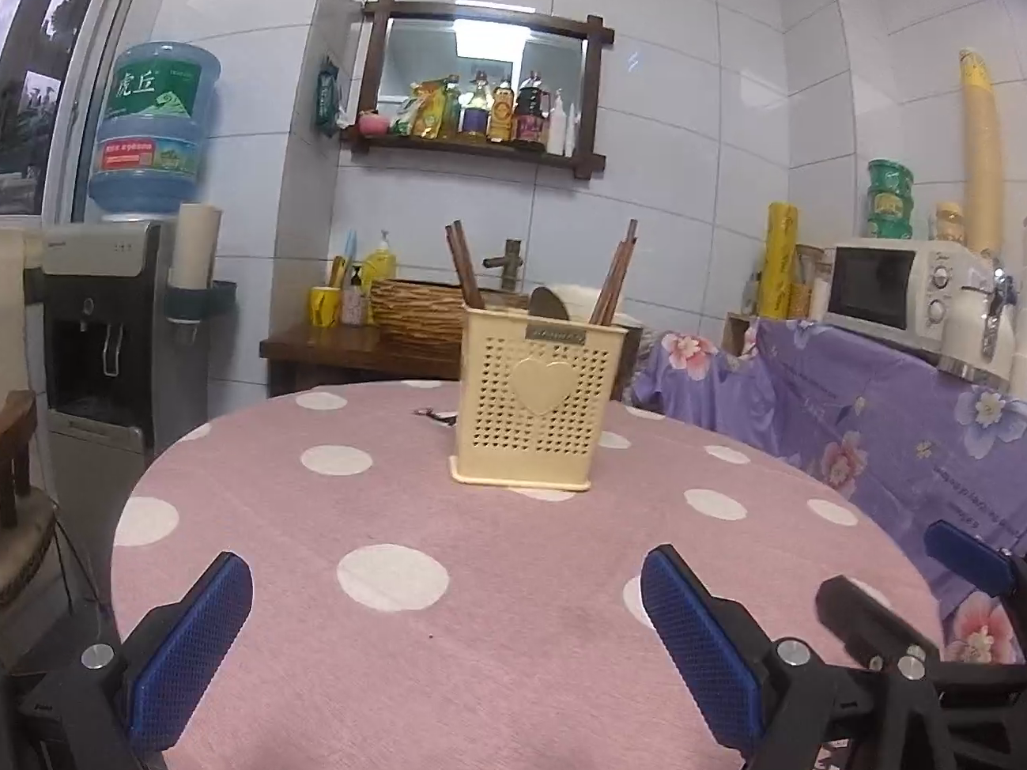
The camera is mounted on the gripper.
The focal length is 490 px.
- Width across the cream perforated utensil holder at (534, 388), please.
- Approx. 131 mm.
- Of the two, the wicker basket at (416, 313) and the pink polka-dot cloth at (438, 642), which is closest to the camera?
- The pink polka-dot cloth.
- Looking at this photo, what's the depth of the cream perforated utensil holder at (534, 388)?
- Approx. 410 mm.
